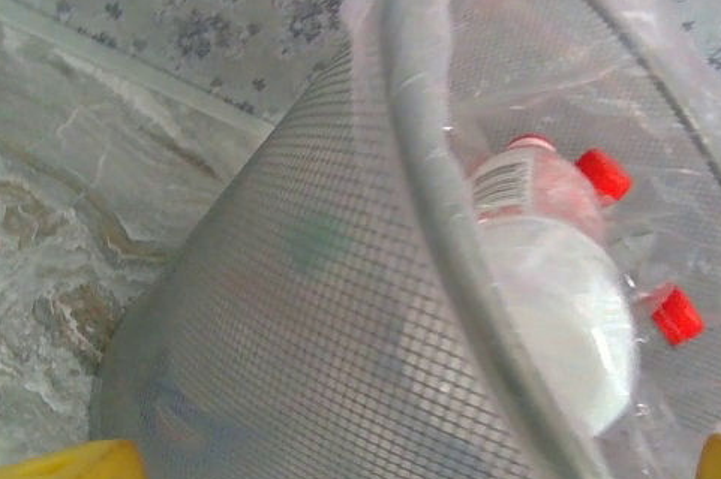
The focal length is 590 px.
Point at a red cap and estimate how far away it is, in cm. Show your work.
Location: (679, 322)
Edge pixels: (665, 301), (691, 337)
Apparent size = sqrt((691 - 665)^2 + (337 - 301)^2) = 44 px
Physical size: about 2.1 cm
Distance = focal length * physical size / apparent size = 590 * 2.1 / 44 = 28.2 cm
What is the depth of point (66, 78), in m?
0.383
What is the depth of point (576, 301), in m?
0.125
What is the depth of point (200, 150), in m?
0.432
